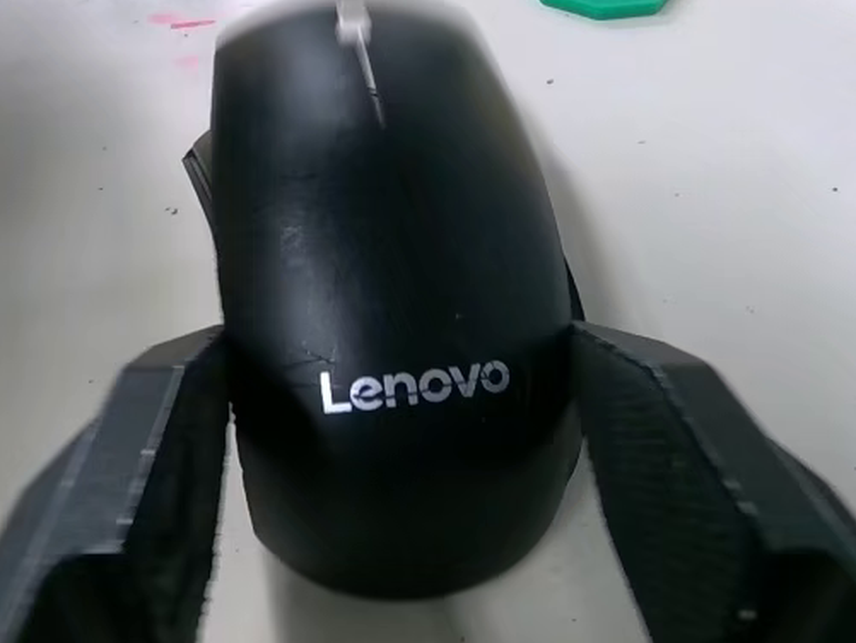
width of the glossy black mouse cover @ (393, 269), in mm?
Around 52 mm across.

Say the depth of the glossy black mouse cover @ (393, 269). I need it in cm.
Somewhere near 9.1 cm.

